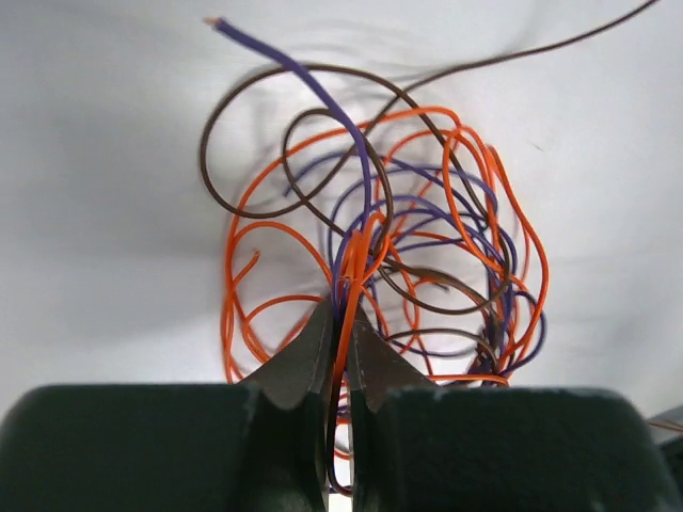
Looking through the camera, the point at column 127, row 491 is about 3 centimetres away.
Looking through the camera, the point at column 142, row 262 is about 14 centimetres away.
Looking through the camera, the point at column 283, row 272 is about 16 centimetres away.
